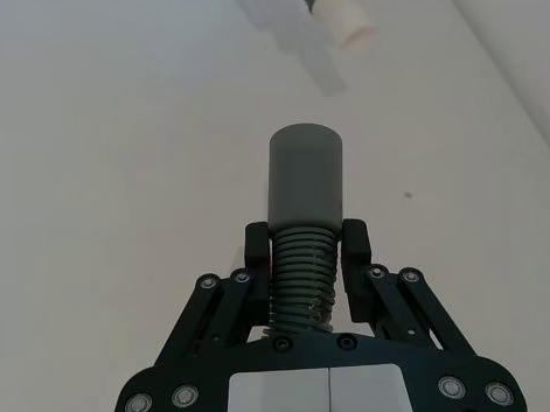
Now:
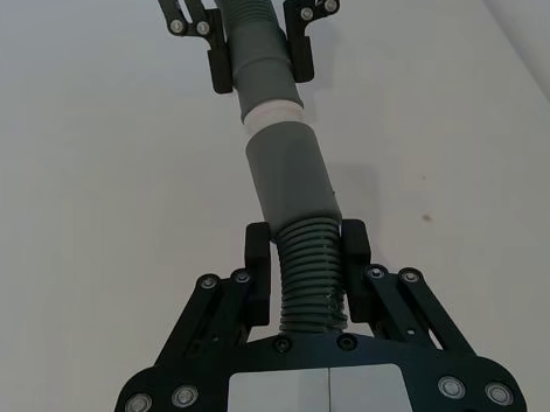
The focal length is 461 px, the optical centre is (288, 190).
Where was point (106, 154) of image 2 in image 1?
[86, 143]
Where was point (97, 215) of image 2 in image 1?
[81, 199]
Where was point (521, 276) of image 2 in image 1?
[477, 236]
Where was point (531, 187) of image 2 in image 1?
[482, 158]
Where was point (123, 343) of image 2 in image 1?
[115, 317]
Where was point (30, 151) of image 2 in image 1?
[10, 142]
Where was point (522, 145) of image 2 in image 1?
[471, 122]
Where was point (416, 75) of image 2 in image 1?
[373, 62]
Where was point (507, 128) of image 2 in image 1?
[457, 108]
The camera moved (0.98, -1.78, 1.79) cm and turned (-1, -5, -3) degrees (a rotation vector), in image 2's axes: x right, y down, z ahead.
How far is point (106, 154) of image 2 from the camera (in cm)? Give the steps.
Same point in image 1: (86, 143)
Lens distortion: small
Corrected for the turn = (86, 143) rotated by (1, 5, 3) degrees = (135, 127)
Disparity in x = 135 - 106 = 29 px
Pixels from centre = 135 - 288 = -153 px
Depth = (focal length × move right - pixels from centre × move ahead) / disparity = (461 × 0.98 - (-153) × 1.79) / 29 = (451.78 - (-273.87)) / 29 = 725.65 / 29 = 25.0 cm
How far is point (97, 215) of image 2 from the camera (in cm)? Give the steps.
Same point in image 1: (81, 199)
Lens distortion: small
Corrected for the turn = (81, 199) rotated by (1, 5, 3) degrees = (128, 181)
Disparity in y = 181 - 215 = -34 px
Pixels from centre = 181 - 190 = -9 px
Depth = (focal length × move down - pixels from centre × move ahead) / disparity = (461 × (-1.78) - (-9) × 1.79) / (-34) = (-820.58 - (-16.11)) / (-34) = -804.47 / (-34) = 23.7 cm
